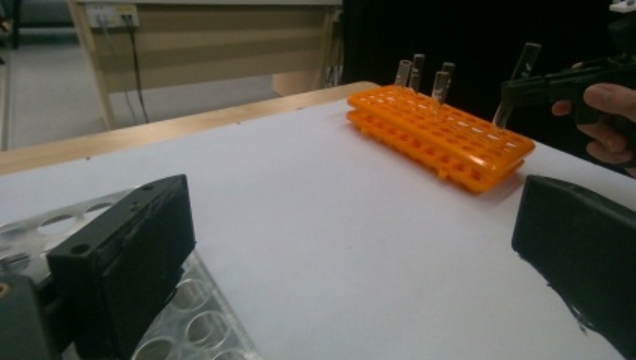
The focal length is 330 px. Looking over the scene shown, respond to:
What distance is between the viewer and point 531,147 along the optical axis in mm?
416

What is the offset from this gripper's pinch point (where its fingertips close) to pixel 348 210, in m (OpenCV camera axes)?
(0.023, 0.031, 0.241)

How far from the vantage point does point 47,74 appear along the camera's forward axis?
2396mm

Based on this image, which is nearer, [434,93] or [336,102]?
[434,93]

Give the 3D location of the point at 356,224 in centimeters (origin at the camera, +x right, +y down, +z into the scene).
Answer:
(3.9, 4.5, 33.6)

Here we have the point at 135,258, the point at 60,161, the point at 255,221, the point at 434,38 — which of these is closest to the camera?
the point at 135,258

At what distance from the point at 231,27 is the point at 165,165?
1359 millimetres

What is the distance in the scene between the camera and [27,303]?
0.050 metres

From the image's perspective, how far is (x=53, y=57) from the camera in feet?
8.943

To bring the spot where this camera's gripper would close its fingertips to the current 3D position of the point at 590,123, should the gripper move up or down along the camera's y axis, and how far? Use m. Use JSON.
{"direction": "up", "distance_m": 0.061}

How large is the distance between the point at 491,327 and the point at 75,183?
42.0 cm

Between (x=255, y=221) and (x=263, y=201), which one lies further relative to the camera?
(x=263, y=201)

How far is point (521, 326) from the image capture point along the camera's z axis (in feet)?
0.836

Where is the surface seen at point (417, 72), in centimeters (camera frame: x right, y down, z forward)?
(15.1, -16.3, 49.1)

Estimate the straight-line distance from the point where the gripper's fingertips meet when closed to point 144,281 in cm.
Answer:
6.6

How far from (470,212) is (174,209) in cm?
35.7

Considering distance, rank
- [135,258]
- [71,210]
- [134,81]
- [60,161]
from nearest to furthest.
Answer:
[135,258] < [71,210] < [60,161] < [134,81]

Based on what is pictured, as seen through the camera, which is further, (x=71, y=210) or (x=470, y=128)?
(x=470, y=128)

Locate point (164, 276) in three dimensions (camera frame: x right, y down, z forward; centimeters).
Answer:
(-3.6, 2.3, 7.6)

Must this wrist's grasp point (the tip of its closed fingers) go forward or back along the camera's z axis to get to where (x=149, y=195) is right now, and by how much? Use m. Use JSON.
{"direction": "back", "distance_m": 0.034}

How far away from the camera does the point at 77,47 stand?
3023mm

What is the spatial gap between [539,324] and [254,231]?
25.3cm

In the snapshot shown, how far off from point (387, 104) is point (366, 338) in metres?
0.350

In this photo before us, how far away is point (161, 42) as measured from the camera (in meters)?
1.389

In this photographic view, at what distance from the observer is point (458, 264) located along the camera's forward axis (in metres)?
0.303

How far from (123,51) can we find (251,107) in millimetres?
1071

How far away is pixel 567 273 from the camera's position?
0.076 m
